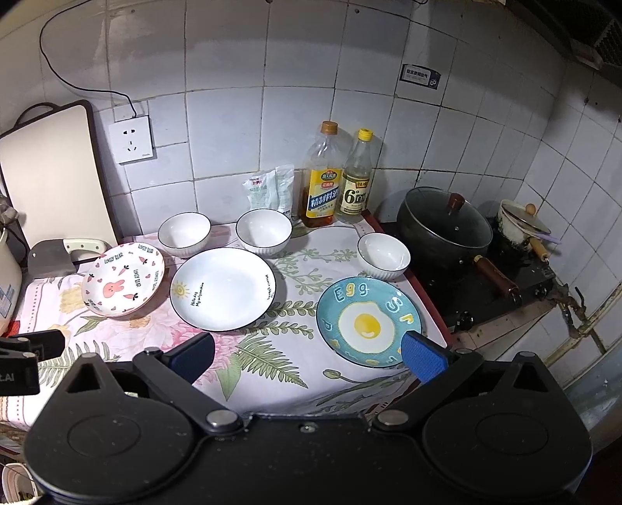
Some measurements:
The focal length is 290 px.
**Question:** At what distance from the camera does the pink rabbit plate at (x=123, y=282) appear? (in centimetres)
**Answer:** About 52.8 centimetres

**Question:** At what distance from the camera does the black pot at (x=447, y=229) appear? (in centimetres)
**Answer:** About 60.7 centimetres

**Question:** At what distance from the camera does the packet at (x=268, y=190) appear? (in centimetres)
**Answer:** About 63.7 centimetres

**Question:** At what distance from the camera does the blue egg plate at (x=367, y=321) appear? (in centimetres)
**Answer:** About 54.0 centimetres

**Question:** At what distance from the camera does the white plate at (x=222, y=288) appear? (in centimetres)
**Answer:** About 55.4 centimetres

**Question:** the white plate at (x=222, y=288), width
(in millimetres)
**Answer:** About 206 millimetres

